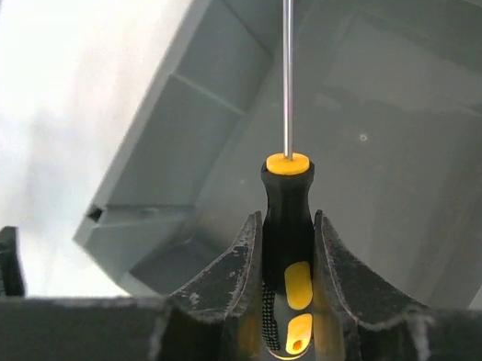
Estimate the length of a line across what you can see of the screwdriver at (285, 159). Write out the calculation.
Physical span ≈ 1.4 cm
Edges: (267, 159), (309, 159)
Apparent span = 309 − 267 = 42 px
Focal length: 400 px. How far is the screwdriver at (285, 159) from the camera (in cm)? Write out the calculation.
Depth = focal length × physical span / apparent span = 400 × 1.4 / 42 = 13.3 cm
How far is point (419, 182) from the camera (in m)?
0.408
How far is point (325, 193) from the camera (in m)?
0.431
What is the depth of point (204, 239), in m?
0.462
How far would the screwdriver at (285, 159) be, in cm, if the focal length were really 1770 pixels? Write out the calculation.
Depth = focal length × physical span / apparent span = 1770 × 1.4 / 42 = 59.0 cm
